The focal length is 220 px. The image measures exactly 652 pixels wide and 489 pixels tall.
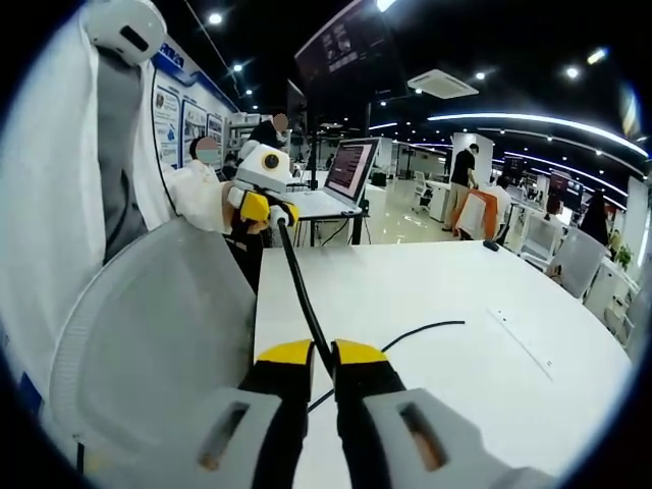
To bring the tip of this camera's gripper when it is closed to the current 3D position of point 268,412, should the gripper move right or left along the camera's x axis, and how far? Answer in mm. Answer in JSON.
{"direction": "left", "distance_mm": 21}

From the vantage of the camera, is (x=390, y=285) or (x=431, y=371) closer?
(x=431, y=371)

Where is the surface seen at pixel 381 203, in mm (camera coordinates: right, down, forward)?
(573, -444, 2174)

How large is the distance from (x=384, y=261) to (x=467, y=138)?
5.661m

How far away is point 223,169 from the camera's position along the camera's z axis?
366.4 centimetres

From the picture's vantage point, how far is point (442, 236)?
292.0cm

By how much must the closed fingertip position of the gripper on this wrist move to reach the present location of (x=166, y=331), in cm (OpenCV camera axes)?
(-21.7, 5.3, 8.4)

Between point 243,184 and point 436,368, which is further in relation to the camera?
point 436,368

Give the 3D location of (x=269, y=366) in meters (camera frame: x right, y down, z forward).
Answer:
(-0.024, 0.050, 0.077)

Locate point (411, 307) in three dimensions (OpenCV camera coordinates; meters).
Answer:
(0.201, 0.147, 0.471)

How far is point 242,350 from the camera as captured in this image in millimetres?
346

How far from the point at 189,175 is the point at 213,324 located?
0.266m

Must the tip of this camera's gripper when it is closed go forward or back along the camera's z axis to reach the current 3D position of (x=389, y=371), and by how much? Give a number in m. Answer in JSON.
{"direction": "back", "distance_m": 0.053}

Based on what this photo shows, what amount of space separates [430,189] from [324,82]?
3739mm

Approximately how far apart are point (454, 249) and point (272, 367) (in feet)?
3.071

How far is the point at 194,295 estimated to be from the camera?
294mm

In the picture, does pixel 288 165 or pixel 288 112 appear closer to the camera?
pixel 288 165

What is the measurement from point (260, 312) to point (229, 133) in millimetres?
4541

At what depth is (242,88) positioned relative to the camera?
3191 mm

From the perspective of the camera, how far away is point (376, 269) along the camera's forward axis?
2.081 feet

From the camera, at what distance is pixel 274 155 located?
11.32 inches

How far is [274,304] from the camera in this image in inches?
18.40

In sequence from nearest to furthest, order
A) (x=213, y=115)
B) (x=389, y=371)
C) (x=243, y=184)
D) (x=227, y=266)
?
1. (x=389, y=371)
2. (x=243, y=184)
3. (x=227, y=266)
4. (x=213, y=115)

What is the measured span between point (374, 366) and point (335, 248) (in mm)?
686

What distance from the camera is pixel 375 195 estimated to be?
209.8 centimetres

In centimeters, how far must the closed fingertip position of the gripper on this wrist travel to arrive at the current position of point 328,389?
22.2

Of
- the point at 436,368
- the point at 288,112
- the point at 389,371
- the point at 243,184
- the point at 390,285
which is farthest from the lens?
the point at 288,112
